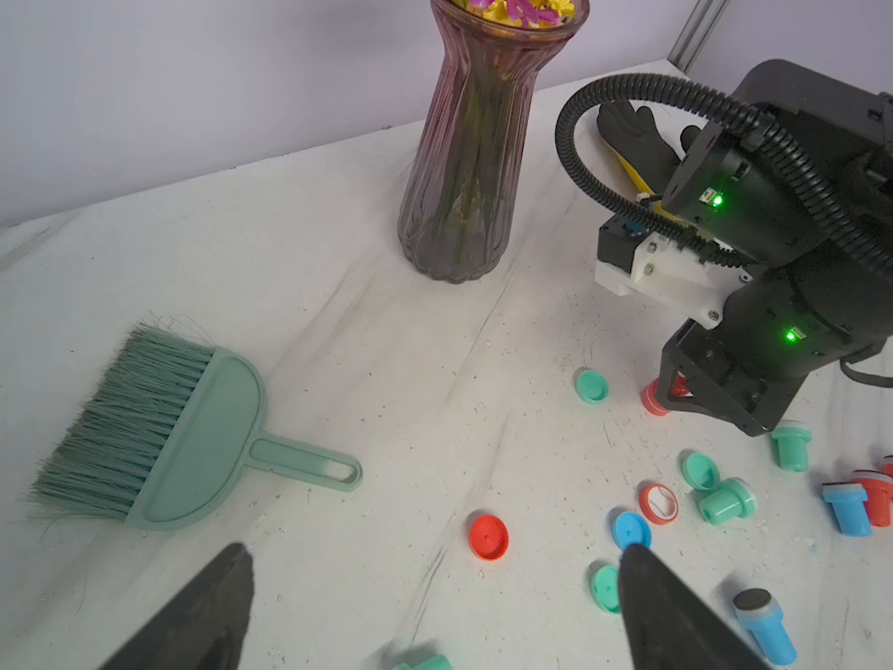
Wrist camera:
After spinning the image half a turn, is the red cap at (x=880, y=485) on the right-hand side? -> No
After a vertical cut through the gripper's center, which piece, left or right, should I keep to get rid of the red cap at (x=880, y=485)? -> Left
